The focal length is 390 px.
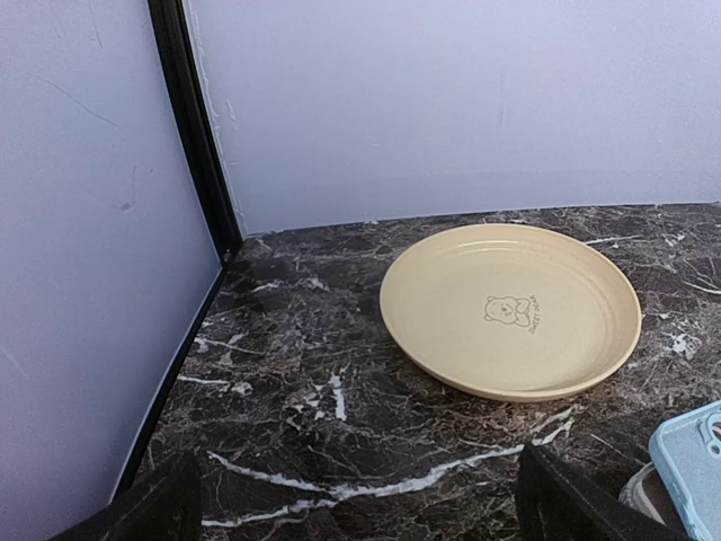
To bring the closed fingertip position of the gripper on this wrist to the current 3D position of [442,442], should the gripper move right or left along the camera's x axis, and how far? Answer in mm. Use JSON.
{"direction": "right", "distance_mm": 50}

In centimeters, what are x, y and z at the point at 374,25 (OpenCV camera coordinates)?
(2.5, -26.4, 35.7)

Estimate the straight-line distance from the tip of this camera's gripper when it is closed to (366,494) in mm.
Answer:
113

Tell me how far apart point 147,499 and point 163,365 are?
0.312m

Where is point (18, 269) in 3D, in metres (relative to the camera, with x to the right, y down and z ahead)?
(-0.216, -0.001, 0.186)

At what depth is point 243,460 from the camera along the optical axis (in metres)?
0.211

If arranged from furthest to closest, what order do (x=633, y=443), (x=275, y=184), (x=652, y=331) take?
(x=275, y=184) > (x=652, y=331) > (x=633, y=443)

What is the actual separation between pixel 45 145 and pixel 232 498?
0.271m

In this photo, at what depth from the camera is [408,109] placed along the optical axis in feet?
1.328

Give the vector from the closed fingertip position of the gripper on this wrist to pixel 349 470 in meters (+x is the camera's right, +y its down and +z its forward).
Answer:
(-0.003, 0.058, 0.107)

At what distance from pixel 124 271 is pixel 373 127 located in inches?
11.89

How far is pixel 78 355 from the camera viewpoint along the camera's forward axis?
232 millimetres

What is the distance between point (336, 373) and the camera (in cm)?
26.4

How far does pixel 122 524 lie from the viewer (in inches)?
2.16

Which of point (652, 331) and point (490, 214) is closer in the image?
point (652, 331)

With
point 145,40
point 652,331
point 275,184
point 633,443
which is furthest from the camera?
point 275,184

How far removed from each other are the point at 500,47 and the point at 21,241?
0.475m

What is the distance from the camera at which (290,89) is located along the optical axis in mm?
401

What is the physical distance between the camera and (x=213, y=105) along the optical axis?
41.4 cm

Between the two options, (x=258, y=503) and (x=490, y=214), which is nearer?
(x=258, y=503)

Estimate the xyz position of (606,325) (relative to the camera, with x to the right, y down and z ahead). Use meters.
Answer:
(0.188, 0.039, 0.242)

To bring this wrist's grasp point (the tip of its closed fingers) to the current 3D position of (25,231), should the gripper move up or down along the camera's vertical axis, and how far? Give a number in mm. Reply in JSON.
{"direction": "up", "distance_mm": 81}

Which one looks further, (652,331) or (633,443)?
(652,331)

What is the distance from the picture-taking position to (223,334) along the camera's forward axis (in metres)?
0.314

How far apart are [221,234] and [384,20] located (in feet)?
1.075

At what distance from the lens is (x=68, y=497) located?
0.184 m

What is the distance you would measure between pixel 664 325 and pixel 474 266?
176 mm
